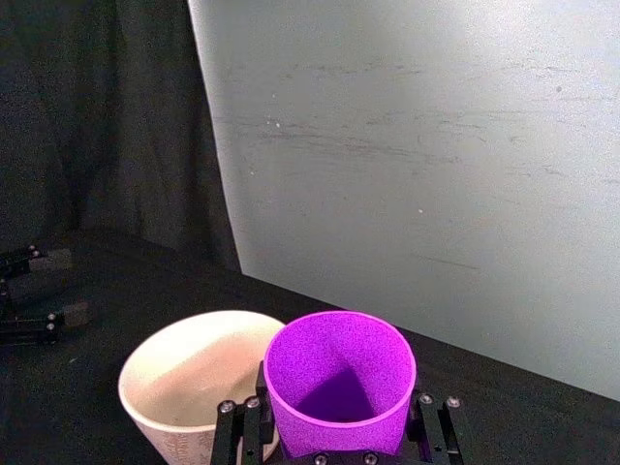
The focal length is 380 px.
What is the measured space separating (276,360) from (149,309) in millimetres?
408

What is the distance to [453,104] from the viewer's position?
1.988 ft

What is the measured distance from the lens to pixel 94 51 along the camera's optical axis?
0.75 m

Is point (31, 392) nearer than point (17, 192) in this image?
Yes

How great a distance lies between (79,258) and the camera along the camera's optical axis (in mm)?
655

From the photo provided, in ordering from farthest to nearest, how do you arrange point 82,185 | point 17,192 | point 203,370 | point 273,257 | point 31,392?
1. point 273,257
2. point 82,185
3. point 17,192
4. point 31,392
5. point 203,370

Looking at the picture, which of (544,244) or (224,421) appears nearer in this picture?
(224,421)

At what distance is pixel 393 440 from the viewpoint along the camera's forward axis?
0.403 ft

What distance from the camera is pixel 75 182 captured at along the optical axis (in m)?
0.79

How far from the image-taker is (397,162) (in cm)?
69.2

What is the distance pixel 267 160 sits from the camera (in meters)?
0.86

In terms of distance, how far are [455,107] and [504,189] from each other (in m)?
0.15

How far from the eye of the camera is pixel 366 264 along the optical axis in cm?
80.8

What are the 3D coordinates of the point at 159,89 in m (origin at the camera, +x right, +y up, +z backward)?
(-0.323, 0.309, -0.816)

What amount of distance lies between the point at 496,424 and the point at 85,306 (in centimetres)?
36.5

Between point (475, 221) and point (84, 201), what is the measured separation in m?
0.79

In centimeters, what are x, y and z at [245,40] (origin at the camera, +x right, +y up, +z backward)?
(-13.4, 40.5, -79.5)

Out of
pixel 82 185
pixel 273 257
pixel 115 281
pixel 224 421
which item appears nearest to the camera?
pixel 224 421

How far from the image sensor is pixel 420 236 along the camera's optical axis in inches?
28.16

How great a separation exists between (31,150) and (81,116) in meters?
0.11

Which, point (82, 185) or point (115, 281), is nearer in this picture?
point (115, 281)

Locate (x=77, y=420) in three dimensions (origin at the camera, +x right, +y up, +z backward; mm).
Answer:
(-207, -168, -337)

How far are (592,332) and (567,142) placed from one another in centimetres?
30.8
